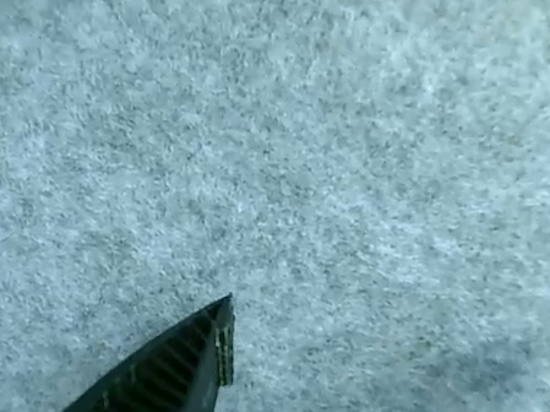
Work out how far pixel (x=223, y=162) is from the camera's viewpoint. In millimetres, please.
131 millimetres
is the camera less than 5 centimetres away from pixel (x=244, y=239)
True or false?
False
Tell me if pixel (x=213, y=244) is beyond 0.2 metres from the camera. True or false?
False
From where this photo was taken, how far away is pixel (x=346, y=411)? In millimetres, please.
137 millimetres
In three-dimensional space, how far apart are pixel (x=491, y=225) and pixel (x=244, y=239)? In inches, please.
2 inches
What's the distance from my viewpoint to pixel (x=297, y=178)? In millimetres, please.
129 millimetres
